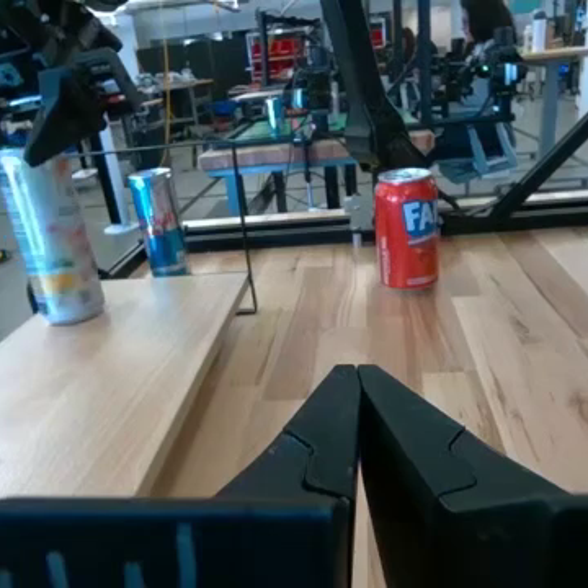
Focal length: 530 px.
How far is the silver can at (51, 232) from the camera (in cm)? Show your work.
Actual size ≈ 5.6 cm
Opposite edges: (18, 241), (84, 224)
Size in the image = √((84 - 18)² + (241 - 224)²) = 68 px
Distance from the camera = focal length · actual size / size in the image = 530 · 5.6 / 68 = 43.6 cm
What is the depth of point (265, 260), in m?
0.729
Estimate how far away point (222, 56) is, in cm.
412.4
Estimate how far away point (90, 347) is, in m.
0.436
